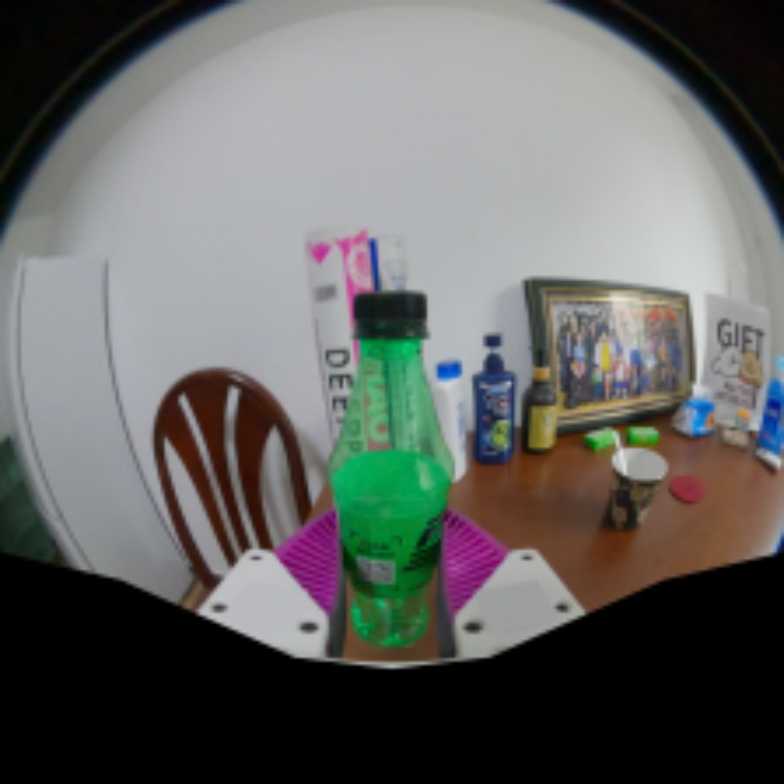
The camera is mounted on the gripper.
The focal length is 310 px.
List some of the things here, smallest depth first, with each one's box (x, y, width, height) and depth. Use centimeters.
- patterned paper cup: [606, 448, 62, 80]; 32.2 cm
- white bottle with blue cap: [434, 360, 32, 123]; 48.5 cm
- small green object: [626, 427, 36, 17]; 50.7 cm
- blue pump bottle: [472, 336, 46, 130]; 51.9 cm
- small green object: [584, 427, 32, 25]; 52.7 cm
- brown glass bottle: [522, 357, 34, 98]; 53.7 cm
- framed group photo: [522, 276, 174, 158]; 60.1 cm
- brown wooden chair: [154, 368, 158, 220]; 66.0 cm

